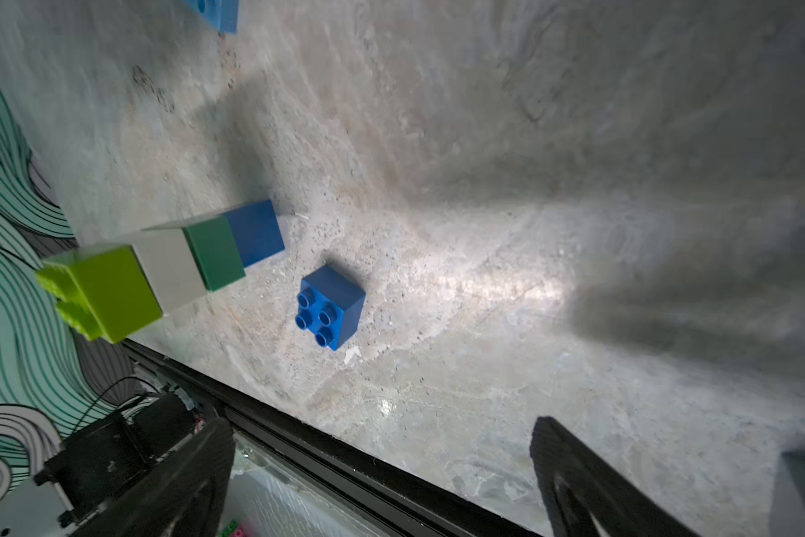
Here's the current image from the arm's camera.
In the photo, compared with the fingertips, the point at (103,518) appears lower.
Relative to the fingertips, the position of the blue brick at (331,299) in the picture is higher.
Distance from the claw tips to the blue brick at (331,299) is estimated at 78 mm.
